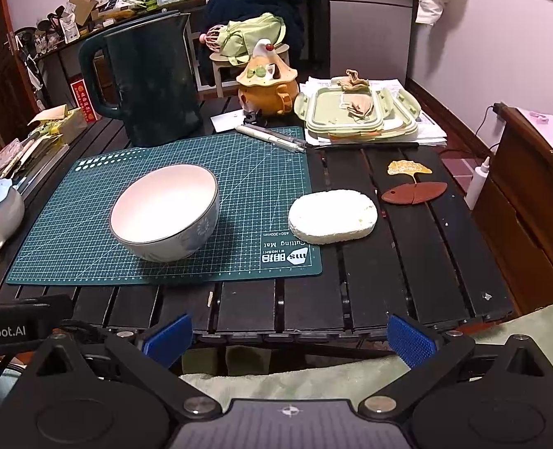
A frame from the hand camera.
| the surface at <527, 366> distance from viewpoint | 2 inches. |
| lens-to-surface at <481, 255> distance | 11 inches. |
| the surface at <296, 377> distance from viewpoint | 9 inches. |
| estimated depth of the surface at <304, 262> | 12 inches. |
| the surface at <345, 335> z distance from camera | 9 inches. |
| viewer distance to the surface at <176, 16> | 15 inches. |
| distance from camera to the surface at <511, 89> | 34 inches. |
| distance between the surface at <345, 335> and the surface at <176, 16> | 20 inches. |
